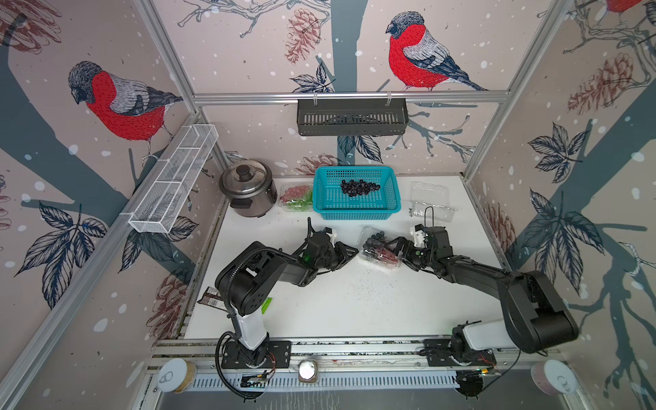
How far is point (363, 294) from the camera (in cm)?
87.4
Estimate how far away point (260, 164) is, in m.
1.03
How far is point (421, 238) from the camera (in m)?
0.85
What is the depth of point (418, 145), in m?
1.16
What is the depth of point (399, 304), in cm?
85.0
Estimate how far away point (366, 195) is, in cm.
116.0
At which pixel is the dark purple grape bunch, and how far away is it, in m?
(352, 188), 1.146 m
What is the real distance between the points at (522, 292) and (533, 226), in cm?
49.6
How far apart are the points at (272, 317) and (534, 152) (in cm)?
102.4
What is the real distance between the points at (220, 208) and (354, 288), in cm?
74.1
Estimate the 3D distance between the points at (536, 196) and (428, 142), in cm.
47.7
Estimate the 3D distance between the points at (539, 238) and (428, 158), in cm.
55.8
